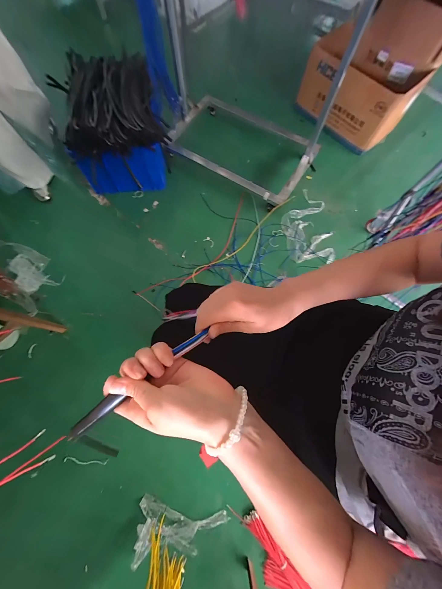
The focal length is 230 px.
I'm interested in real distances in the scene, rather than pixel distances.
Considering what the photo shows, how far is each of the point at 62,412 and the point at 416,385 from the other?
45.19 inches

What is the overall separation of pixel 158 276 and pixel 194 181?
0.630 meters

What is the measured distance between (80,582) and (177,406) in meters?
1.353

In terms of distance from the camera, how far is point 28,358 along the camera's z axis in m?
0.982

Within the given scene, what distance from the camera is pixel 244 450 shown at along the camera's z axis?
208 mm

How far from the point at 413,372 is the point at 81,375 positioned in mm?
1161

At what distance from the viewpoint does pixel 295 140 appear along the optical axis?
138.7 centimetres

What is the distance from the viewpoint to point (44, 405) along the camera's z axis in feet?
2.998

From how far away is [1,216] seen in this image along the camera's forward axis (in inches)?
47.16

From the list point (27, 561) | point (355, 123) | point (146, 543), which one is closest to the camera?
point (146, 543)

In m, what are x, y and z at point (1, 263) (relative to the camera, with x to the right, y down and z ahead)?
(-1.108, -0.156, 1.139)

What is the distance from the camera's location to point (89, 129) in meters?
0.999

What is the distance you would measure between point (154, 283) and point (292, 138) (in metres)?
1.223

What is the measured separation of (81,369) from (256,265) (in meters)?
0.955

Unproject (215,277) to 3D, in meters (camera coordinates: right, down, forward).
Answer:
(-0.027, -0.084, 1.137)

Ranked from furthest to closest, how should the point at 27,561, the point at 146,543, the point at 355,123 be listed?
the point at 355,123 → the point at 27,561 → the point at 146,543

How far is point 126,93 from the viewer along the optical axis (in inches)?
43.74

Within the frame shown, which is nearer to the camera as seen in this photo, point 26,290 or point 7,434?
point 7,434

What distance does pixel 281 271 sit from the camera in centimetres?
114.6

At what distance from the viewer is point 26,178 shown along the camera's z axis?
4.023 ft

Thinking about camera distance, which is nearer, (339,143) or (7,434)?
(7,434)

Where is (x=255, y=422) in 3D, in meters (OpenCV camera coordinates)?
(0.035, 0.130, 0.229)

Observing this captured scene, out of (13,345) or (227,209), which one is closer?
(13,345)
